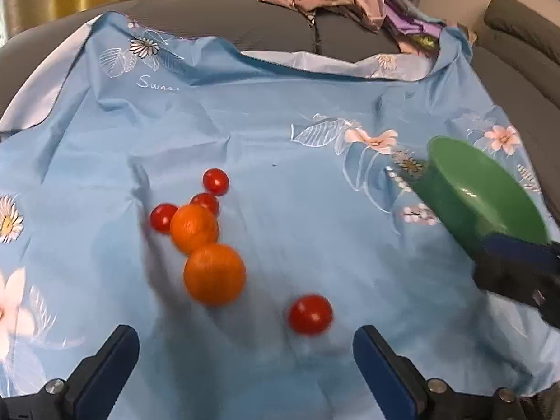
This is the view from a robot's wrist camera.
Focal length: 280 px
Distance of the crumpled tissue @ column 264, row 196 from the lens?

I can't see the crumpled tissue here.

Give the pixel coordinates of the blue flowered cloth.

column 294, row 105

Exceeds 54 mm in width: the lone tomato @ column 310, row 314? (yes/no)

No

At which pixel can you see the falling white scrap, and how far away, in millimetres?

I'd need a view that shows the falling white scrap, and this one doesn't.

